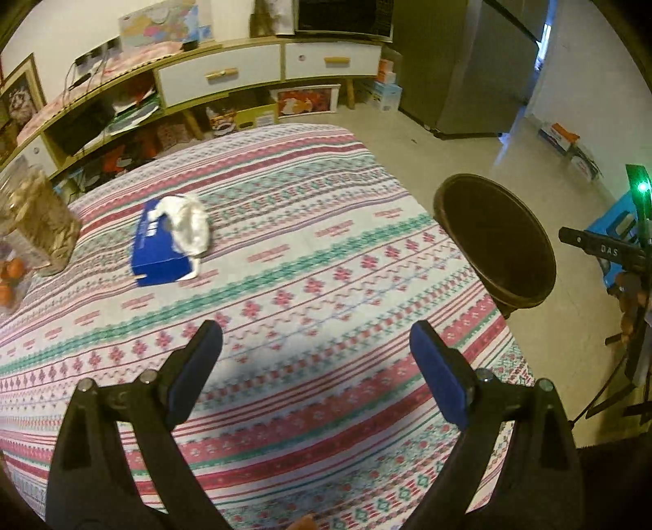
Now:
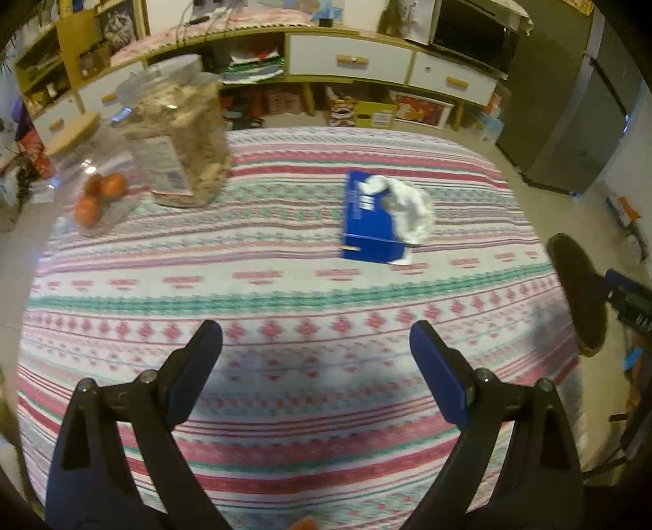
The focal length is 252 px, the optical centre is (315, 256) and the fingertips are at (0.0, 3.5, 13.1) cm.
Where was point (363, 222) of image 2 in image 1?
[147, 249]
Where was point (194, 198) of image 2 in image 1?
[54, 265]
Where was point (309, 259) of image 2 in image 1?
[119, 294]
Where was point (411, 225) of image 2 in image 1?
[189, 237]
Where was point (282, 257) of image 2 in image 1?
[102, 298]
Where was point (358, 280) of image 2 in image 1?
[152, 304]
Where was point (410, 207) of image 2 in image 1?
[181, 220]
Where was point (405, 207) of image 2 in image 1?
[177, 223]
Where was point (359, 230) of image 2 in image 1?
[144, 258]
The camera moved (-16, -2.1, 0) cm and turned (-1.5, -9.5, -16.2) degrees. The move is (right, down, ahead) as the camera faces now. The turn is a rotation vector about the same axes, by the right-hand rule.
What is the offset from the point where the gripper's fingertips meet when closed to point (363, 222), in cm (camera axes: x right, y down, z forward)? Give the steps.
In image 1: (147, 249)
Lens distortion: too large to triangulate
Depth ≈ 22.1 cm
Right of the camera = (x − centre x) × depth / focal length = (363 − 315) × 22.1 / 252 = 4.2 cm
Down from the camera = (y − centre y) × depth / focal length = (222 − 256) × 22.1 / 252 = -3.0 cm
From the fingertips = (right, down, depth) − fingertips = (4.2, -3.0, 22.1) − (0.0, 3.5, 13.1) = (4.2, -6.5, 9.0) cm
Would the fingertips close on that exact spot? no
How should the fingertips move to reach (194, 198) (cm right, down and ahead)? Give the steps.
In image 1: (54, 265)
Lens distortion: too large to triangulate
Depth ≈ 23.1 cm
Right of the camera ≈ -12.3 cm
Down from the camera ≈ -5.9 cm
From the fingertips = (right, down, depth) − fingertips = (-12.3, -5.9, 23.1) − (0.0, 3.5, 13.1) = (-12.3, -9.4, 10.0) cm
Would the fingertips close on that exact spot? no
